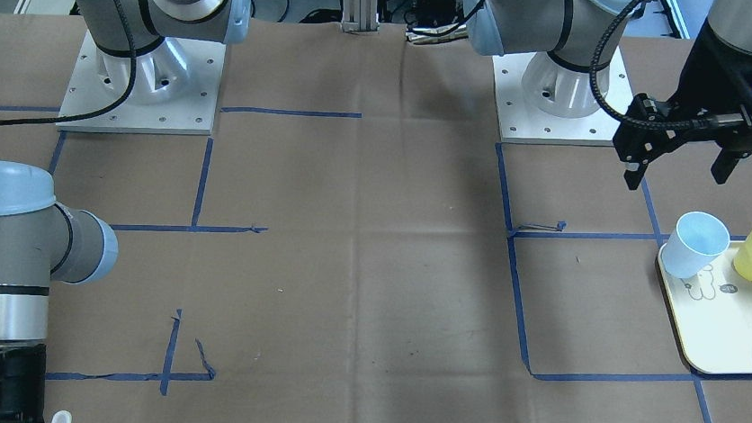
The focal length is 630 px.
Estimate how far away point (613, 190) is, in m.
1.04
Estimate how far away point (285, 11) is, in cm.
226.6
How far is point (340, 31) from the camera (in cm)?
118.2
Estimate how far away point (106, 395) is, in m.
0.83
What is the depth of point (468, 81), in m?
1.14
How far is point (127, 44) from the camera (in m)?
0.97
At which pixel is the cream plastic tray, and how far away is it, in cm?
(722, 319), 92.2 cm
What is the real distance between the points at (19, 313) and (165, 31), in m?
0.59
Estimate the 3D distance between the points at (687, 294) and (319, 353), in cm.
55.4
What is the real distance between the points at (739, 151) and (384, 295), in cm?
49.6
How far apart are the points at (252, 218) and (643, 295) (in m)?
0.61
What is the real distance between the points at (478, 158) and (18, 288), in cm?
72.8
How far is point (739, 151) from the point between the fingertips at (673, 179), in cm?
6.4
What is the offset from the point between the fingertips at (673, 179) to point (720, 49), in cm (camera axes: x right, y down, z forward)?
-2.8, -7.5, -14.9
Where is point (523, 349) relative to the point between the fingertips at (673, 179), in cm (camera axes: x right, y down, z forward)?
-10.3, 19.8, 25.6
